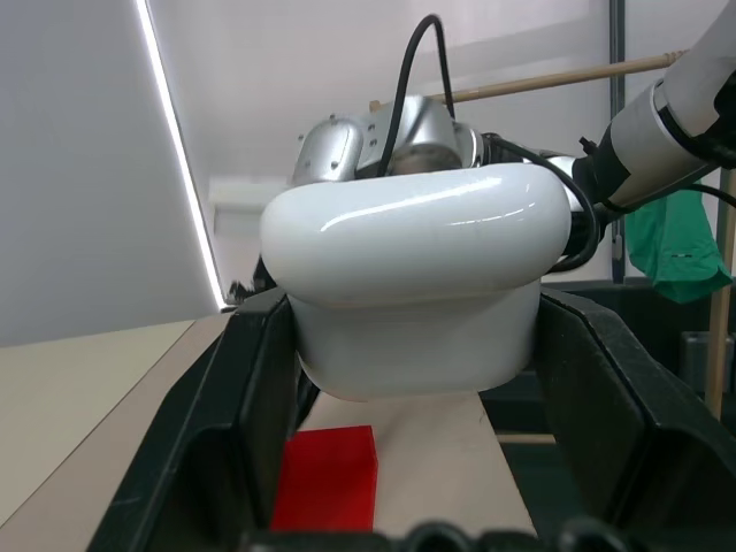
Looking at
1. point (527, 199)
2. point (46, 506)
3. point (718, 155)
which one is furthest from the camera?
point (46, 506)

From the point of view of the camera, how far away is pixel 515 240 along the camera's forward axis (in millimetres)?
73

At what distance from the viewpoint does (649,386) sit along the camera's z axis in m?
0.062

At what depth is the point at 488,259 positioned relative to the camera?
2.89 inches

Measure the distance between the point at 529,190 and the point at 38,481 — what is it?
489 millimetres

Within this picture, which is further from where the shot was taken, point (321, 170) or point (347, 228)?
point (321, 170)

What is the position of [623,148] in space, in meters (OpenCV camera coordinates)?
(0.168, -0.085, 0.297)

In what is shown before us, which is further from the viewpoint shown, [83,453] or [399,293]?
[83,453]

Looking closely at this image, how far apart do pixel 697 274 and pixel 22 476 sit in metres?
0.971

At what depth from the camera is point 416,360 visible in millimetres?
89

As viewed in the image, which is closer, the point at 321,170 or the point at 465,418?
the point at 321,170

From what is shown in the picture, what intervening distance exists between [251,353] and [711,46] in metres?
0.287

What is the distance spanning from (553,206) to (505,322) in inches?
0.95

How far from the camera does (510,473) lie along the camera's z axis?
0.987 feet

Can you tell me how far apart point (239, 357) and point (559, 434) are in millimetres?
58

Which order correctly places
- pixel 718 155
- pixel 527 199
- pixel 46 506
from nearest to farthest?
pixel 527 199 → pixel 718 155 → pixel 46 506

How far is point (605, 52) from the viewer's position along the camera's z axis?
3.263 ft

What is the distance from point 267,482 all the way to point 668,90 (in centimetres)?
30.6

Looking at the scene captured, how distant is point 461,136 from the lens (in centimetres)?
29.7

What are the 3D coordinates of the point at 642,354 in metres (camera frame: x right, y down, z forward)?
(0.041, 0.012, 0.067)

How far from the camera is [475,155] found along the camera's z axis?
0.298 metres

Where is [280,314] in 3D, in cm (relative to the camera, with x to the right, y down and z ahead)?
(-1.7, 0.7, 8.7)

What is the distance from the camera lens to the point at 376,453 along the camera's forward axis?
343 mm
